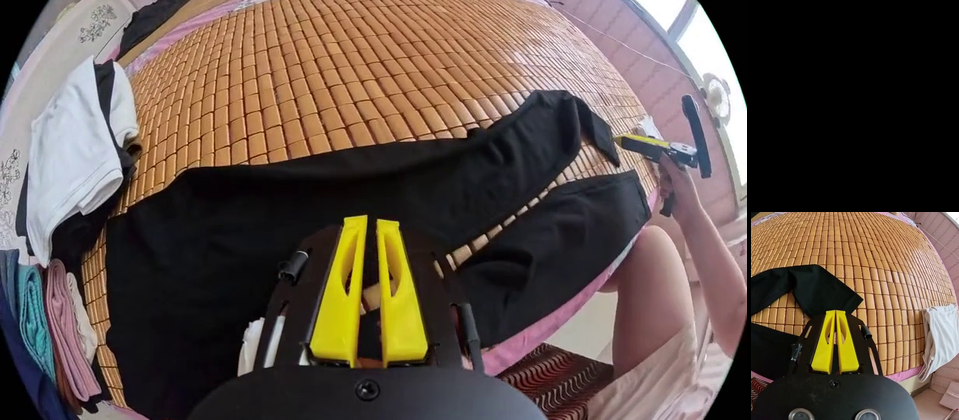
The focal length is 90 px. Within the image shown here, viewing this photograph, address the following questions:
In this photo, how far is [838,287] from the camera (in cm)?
20.1

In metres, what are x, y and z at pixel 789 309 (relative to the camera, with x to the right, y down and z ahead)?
(-0.143, -0.014, 0.170)

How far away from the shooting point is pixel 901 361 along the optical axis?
20.5cm

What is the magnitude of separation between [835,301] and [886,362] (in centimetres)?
18.3

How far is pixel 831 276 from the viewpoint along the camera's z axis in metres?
0.201

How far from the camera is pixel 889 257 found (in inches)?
10.31

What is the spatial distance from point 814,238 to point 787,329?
304mm

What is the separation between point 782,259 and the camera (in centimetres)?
18.5

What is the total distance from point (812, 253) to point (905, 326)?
322mm

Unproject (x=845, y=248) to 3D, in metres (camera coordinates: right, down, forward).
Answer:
(-0.018, -0.201, 0.235)

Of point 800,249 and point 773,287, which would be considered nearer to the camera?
point 773,287

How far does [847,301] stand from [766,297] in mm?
204

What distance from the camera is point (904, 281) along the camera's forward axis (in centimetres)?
25.1

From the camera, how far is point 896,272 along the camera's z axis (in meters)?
0.253

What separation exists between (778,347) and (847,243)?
1.149 feet

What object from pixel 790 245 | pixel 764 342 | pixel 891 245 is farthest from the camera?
pixel 891 245

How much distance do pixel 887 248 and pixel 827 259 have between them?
0.734 ft

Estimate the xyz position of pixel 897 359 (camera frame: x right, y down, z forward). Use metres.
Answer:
(0.105, 0.103, 0.204)

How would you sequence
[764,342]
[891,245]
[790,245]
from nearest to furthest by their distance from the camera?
[764,342] < [790,245] < [891,245]

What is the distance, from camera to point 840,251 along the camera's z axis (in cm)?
22.7

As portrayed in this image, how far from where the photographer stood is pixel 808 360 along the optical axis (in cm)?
5.7

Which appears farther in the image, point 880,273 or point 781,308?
point 880,273
